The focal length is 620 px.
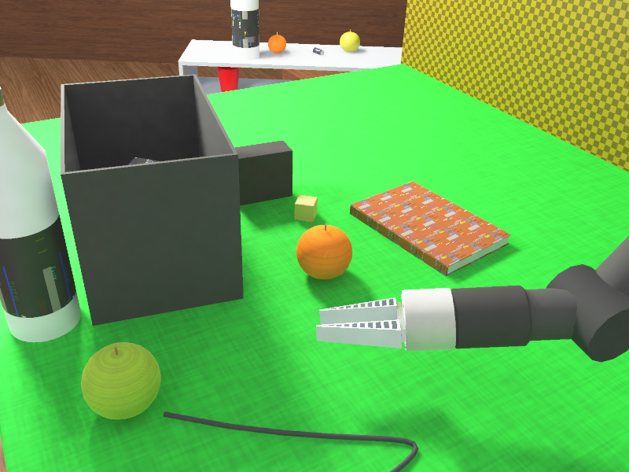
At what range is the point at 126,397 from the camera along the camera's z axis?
0.642m

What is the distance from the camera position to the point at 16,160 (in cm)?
66.0

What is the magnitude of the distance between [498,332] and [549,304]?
60 millimetres

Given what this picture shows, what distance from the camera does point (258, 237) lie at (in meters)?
0.993

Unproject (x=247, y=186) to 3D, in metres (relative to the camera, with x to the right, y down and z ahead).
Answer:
(-0.115, -0.085, 1.061)

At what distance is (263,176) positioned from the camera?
1064 mm

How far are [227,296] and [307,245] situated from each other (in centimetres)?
13.2

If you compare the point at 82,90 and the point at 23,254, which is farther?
the point at 82,90

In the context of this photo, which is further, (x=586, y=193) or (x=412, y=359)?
(x=586, y=193)

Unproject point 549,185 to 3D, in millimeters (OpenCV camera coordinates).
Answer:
(446, -96, 1178)

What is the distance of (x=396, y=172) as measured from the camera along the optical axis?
120.1cm

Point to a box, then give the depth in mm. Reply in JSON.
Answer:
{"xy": [265, 171], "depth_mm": 1061}

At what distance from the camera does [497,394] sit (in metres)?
0.730

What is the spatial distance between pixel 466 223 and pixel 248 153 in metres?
0.380

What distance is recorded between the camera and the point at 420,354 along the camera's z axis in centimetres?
78.2

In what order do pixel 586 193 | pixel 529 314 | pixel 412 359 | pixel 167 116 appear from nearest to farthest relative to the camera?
pixel 529 314 < pixel 412 359 < pixel 167 116 < pixel 586 193

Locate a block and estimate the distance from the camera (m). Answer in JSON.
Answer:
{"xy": [306, 208], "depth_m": 1.026}

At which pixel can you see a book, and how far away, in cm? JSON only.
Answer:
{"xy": [430, 226], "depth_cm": 100.3}

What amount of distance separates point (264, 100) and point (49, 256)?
86.8 cm

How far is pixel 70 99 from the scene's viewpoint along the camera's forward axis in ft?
3.067
